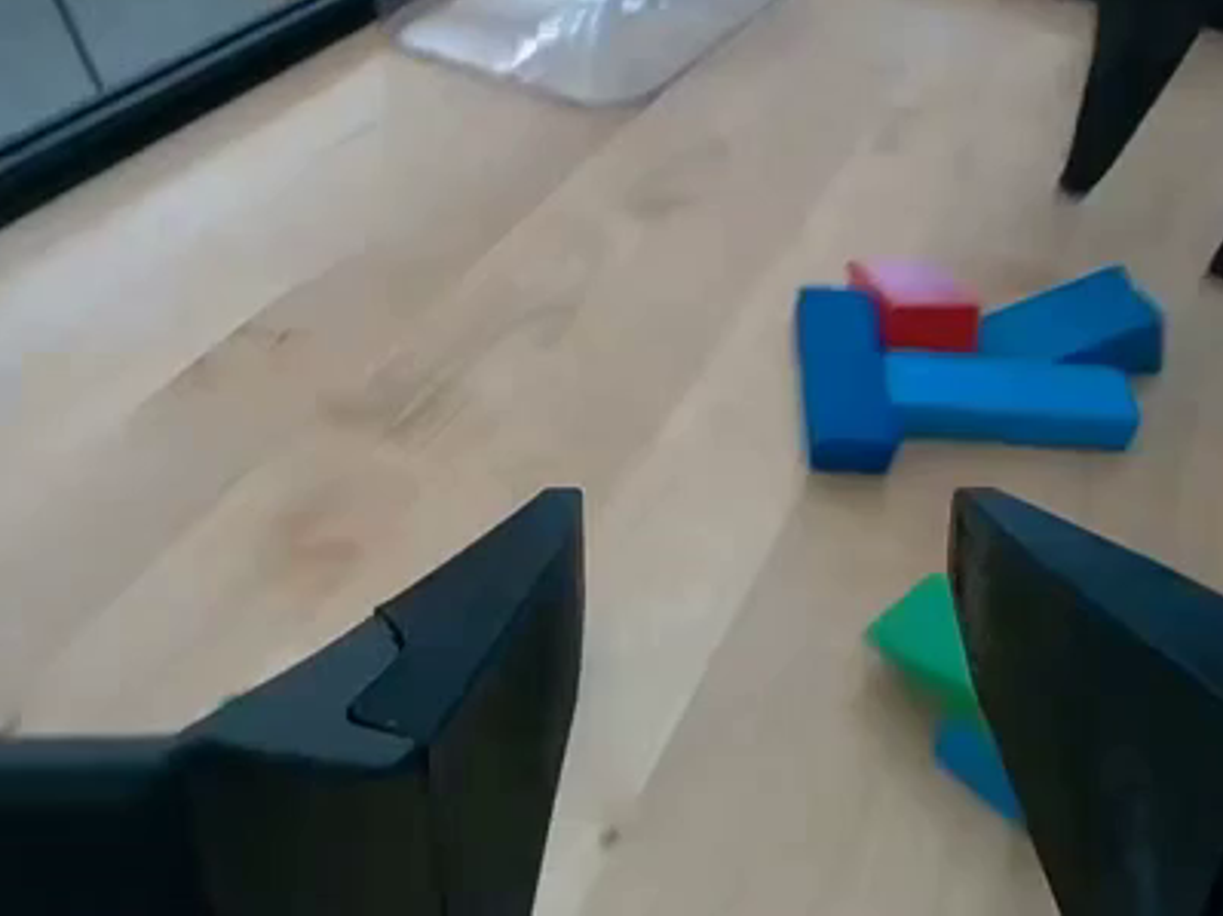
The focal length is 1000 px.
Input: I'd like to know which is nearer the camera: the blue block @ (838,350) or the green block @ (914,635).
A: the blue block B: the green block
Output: B: the green block
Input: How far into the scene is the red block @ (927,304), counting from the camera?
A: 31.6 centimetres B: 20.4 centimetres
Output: A: 31.6 centimetres
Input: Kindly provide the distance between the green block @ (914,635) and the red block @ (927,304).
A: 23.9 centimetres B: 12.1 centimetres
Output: B: 12.1 centimetres
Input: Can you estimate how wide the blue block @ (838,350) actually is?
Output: 2.6 centimetres
